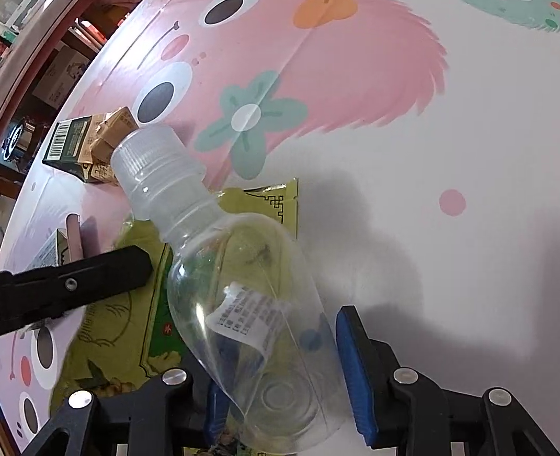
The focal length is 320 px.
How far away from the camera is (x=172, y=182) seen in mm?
114

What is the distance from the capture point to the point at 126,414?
0.065m

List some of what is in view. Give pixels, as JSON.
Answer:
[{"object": "clear bottle", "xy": [232, 287]}]

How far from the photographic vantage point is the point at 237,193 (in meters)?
0.165

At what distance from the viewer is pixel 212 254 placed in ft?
0.316

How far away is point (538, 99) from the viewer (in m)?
0.115

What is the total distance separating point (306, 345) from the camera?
0.094m

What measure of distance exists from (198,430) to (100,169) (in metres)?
0.192

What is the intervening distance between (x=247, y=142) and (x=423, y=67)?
10.8 cm

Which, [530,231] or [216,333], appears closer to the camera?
[216,333]

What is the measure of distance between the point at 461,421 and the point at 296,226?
0.109 metres

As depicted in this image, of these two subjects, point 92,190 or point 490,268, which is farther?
point 92,190

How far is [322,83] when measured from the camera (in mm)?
168

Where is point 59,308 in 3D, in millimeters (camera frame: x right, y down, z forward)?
(-109, 39, 128)

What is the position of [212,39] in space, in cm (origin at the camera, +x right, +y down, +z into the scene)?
(-5.5, -15.5, 22.7)

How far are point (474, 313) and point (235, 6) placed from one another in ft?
0.943

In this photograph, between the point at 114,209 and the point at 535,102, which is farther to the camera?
the point at 114,209

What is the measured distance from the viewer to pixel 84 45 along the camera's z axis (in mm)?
1341
